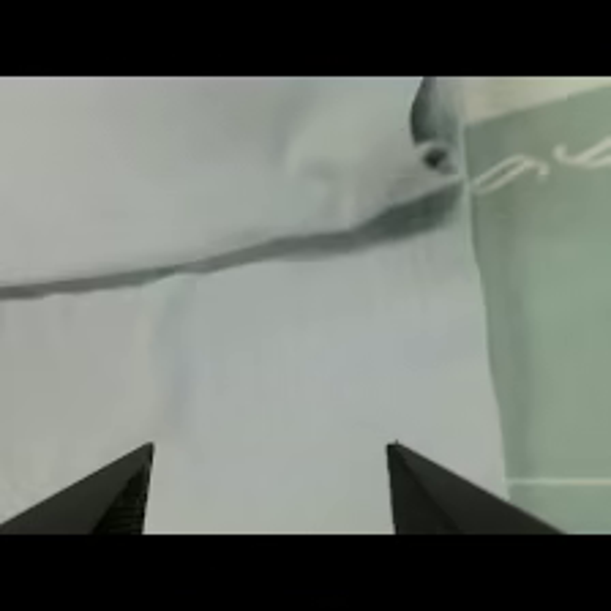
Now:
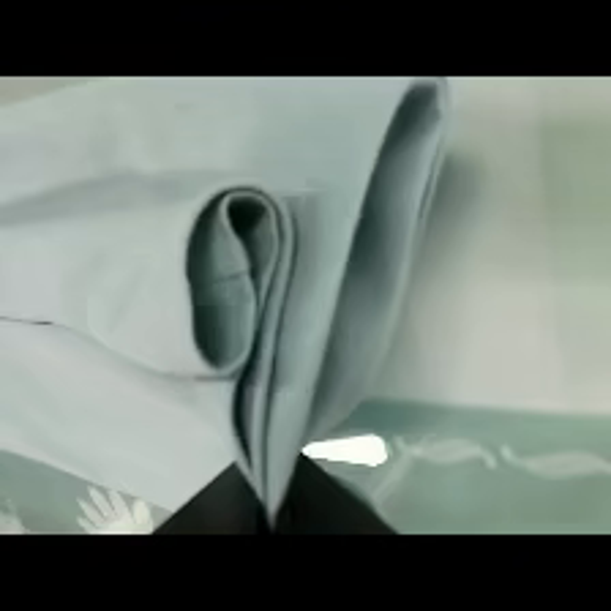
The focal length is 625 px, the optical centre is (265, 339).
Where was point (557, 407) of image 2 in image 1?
[502, 108]
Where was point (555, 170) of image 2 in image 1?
out of view
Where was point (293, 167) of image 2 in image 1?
out of view
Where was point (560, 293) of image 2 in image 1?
out of view
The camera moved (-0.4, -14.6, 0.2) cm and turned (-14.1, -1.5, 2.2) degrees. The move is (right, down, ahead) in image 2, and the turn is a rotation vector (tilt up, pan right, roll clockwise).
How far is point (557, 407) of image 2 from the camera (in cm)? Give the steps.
Same point in image 1: (502, 108)
Lens distortion: small
With the camera's turn undone = (502, 108) rotated by (14.1, 1.5, -2.2) degrees = (542, -104)
Shift in y = -104 - 407 = -511 px
Pixels from centre = -104 - 339 = -443 px
Depth = (focal length · move down - pixels from centre · move ahead) / shift = (625 · (-14.6) - (-443) · 0.2) / (-511) = (-9125 - (-88.6)) / (-511) = -9036.4 / (-511) = 17.7 cm
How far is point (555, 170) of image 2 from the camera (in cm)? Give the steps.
Same point in image 1: out of view, so can't triangulate
Depth by eye ≈ 14.4 cm
